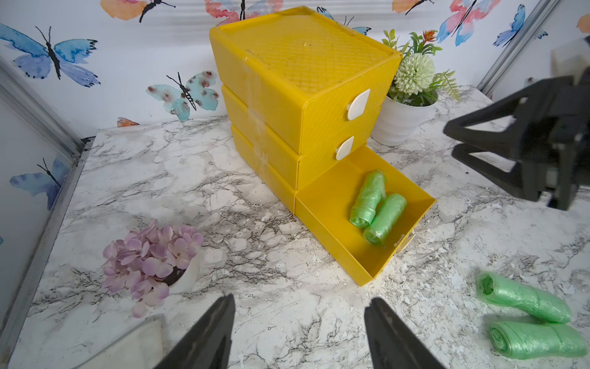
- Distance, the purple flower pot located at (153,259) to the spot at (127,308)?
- 13.5 cm
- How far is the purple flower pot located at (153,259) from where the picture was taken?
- 22.8 cm
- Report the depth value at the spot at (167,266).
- 23.4 cm
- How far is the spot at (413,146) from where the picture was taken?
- 51.2 cm
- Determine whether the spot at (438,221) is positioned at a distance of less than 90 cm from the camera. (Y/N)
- Y
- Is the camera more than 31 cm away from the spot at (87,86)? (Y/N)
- Y
